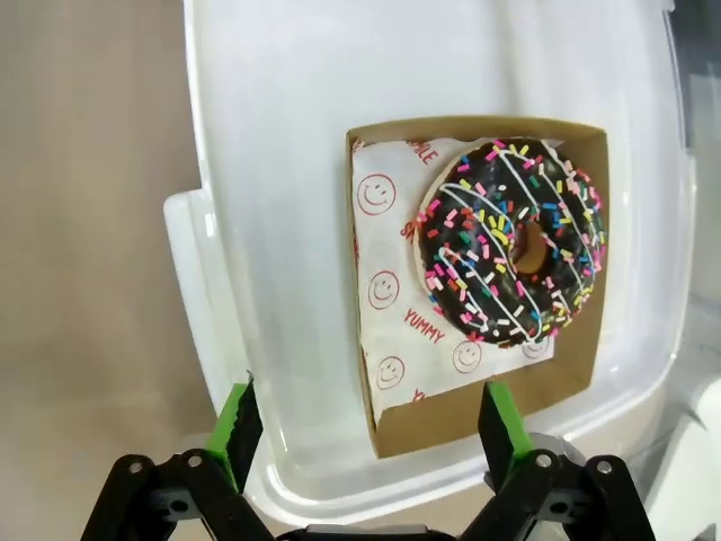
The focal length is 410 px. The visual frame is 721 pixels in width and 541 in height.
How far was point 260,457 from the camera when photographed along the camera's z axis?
0.594ft

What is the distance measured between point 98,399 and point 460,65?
0.801ft

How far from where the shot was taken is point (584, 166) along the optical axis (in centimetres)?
17.1

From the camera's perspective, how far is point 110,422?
178 mm

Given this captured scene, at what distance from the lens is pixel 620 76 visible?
19.5 centimetres

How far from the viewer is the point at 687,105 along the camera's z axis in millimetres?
189

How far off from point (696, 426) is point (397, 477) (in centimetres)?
43.5

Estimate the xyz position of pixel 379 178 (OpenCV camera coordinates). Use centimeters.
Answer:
(0.8, -4.4, 17.4)

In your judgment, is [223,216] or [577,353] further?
[577,353]

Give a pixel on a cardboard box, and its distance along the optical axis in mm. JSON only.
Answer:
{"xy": [569, 389], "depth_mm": 208}

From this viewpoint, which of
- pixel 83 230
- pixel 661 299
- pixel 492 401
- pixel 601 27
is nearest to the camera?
pixel 492 401

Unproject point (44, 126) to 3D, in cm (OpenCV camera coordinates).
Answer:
(-14.3, -6.9, 13.6)

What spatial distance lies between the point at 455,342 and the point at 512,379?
0.05m

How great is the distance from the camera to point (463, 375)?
0.713 feet

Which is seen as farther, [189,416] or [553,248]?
[189,416]

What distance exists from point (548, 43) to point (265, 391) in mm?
231

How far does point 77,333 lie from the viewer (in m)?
0.16

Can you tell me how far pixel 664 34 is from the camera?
0.592ft
